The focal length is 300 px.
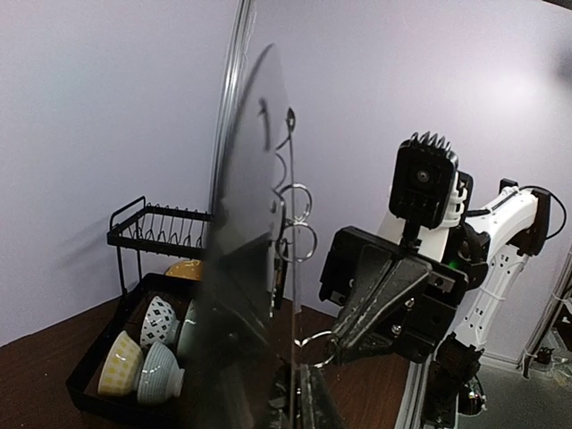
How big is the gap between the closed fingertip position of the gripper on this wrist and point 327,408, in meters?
0.029

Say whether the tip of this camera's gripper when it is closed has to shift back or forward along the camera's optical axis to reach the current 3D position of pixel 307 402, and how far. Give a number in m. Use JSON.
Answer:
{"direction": "back", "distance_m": 0.025}

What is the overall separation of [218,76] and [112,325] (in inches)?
28.59

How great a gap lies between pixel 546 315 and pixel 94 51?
1.204 metres

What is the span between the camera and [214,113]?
0.849 m

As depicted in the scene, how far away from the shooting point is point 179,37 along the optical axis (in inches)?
25.04

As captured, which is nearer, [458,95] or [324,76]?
[458,95]

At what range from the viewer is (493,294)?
1.421 ft

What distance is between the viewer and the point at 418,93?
0.627 m

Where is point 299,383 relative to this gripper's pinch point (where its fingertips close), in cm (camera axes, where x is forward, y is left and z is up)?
(-1.6, -0.1, 0.7)

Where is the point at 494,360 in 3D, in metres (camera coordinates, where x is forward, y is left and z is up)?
(0.617, -0.528, -0.362)

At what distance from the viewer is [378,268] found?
0.170 m

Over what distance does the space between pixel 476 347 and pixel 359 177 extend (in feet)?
1.562

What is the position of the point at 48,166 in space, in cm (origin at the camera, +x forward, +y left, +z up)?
(44.6, 48.1, 11.1)

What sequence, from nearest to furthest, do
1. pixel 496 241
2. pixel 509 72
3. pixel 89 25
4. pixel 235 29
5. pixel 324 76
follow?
pixel 496 241 < pixel 89 25 < pixel 509 72 < pixel 324 76 < pixel 235 29

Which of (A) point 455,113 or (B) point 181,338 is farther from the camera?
(A) point 455,113

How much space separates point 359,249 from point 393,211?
0.036 m

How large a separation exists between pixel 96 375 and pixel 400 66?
91.2 centimetres

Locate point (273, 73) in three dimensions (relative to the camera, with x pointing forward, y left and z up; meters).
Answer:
(0.762, 0.057, 0.414)

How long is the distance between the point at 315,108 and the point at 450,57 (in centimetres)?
37.3

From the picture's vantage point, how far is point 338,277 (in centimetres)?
21.5

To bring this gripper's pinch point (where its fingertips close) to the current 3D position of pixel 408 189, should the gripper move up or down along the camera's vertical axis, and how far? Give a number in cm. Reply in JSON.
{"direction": "up", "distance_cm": 7.3}

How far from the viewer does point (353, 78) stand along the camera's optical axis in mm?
690

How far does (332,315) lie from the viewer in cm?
78.6

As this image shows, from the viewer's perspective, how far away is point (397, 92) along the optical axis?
2.133 feet

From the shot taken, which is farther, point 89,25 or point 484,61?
point 484,61

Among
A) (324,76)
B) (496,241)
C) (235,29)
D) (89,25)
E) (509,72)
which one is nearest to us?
(496,241)
